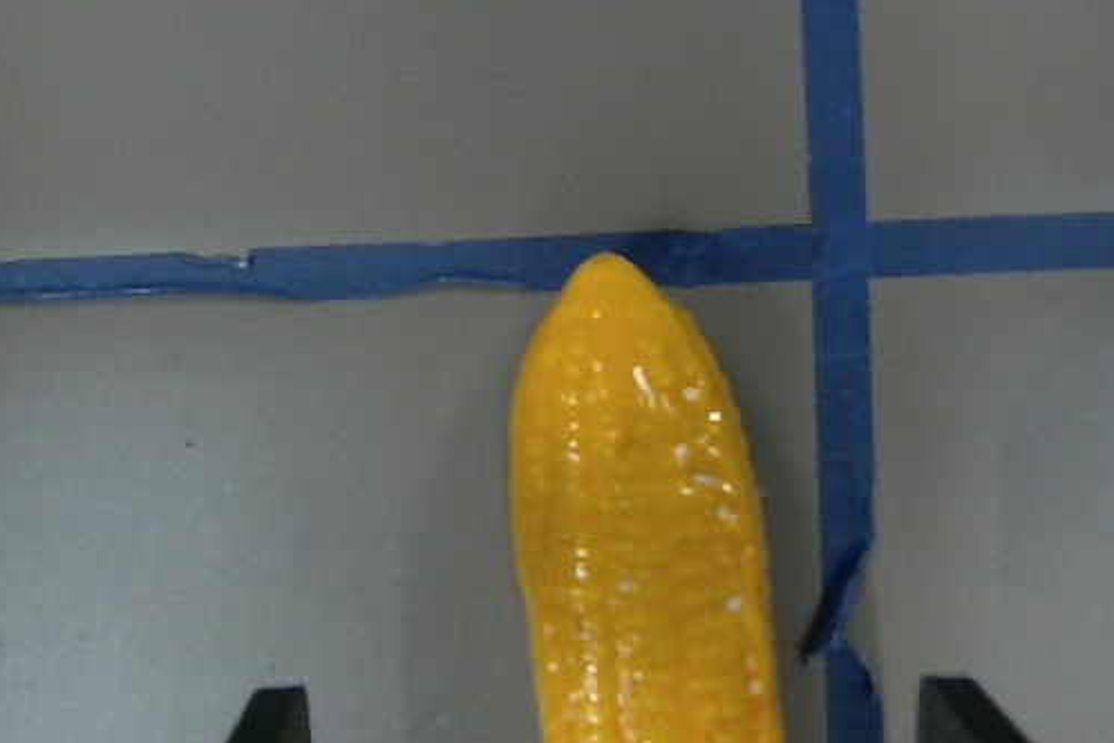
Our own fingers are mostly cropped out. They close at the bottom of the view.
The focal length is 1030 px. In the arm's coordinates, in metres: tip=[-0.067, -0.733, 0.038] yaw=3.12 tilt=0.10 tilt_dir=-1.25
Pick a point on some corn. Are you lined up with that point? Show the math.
Corn: at (638, 513)
Spot straight below the gripper: (609, 717)
Offset right in the picture ~ 0.004 m
Offset up in the picture ~ 0.033 m
Picture right, in the arm's axes = (cos(yaw), sin(yaw)) = (cos(3.12), sin(3.12)) = (-1.000, 0.022)
Picture up, in the arm's axes = (-sin(yaw), cos(yaw)) = (-0.022, -1.000)
Move = offset right * picture right + offset up * picture up = 0.004 * (-1.000, 0.022) + 0.033 * (-0.022, -1.000) = (-0.005, -0.033) m
New position = tip + move = (-0.067, -0.733) + (-0.005, -0.033) = (-0.072, -0.766) m
Distance to move = sqrt((-0.005)**2 + (-0.033)**2) = 0.033 m
Lined up (within 0.02 m)? 0.033 >= 0.02, so no
